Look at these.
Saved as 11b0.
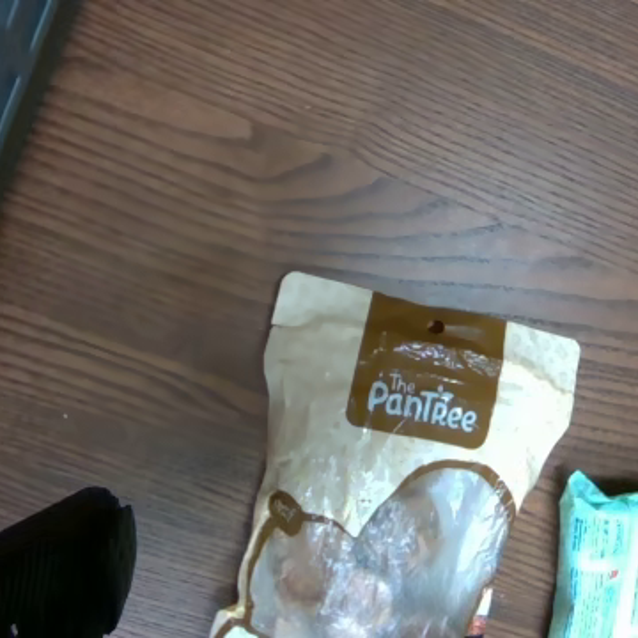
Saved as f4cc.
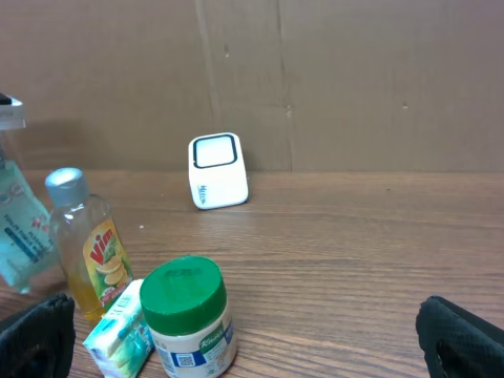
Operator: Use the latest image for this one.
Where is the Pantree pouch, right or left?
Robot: Left
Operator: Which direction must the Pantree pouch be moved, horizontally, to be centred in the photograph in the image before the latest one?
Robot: Left
